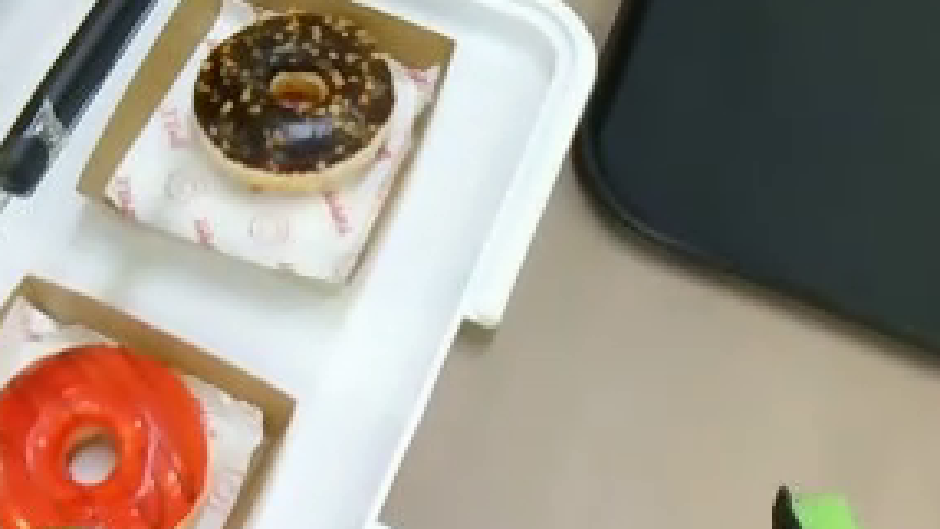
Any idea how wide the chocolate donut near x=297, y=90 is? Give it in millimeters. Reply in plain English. The real width of the chocolate donut near x=297, y=90 is roughly 90 millimeters.
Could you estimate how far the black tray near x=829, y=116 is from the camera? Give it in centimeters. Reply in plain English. From the lens, the black tray near x=829, y=116 is about 58.9 centimeters away.
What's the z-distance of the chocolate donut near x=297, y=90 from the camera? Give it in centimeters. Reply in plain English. In this image, the depth of the chocolate donut near x=297, y=90 is roughly 55.0 centimeters.
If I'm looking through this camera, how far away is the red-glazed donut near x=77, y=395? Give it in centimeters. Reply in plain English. From where the picture was taken, the red-glazed donut near x=77, y=395 is about 46.0 centimeters away.
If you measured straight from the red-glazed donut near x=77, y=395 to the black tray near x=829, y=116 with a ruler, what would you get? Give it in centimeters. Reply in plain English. The distance separating the red-glazed donut near x=77, y=395 and the black tray near x=829, y=116 is roughly 40.0 centimeters.
